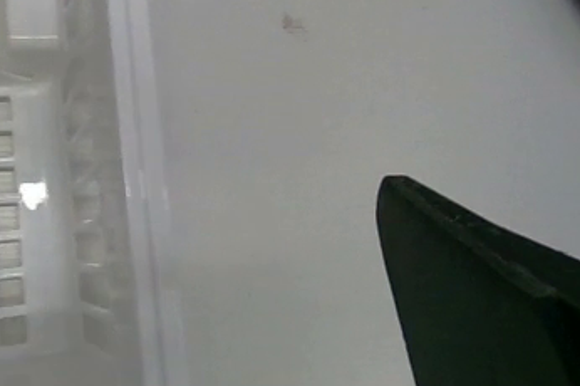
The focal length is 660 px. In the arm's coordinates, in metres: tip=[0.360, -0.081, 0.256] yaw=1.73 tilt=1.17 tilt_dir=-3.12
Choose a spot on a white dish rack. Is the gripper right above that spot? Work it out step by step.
White dish rack: pixel (106, 36)
Spot straight below the gripper: (103, 230)
Error right in the picture ~ -0.006 m
Error up in the picture ~ 0.073 m
Picture right, in the arm's axes = (cos(yaw), sin(yaw)) = (cos(1.73), sin(1.73)) = (-0.159, 0.987)
Picture up, in the arm's axes = (-sin(yaw), cos(yaw)) = (-0.987, -0.159)
Move = error right * picture right + error up * picture up = -0.006 * (-0.159, 0.987) + 0.073 * (-0.987, -0.159) = (-0.071, -0.018) m
Goal = tip + move = (0.360, -0.081) + (-0.071, -0.018) = (0.289, -0.099) m
Distance to move = sqrt((-0.071)**2 + (-0.018)**2) = 0.073 m
Lined up (within 0.02 m)? 0.073 >= 0.02, so no
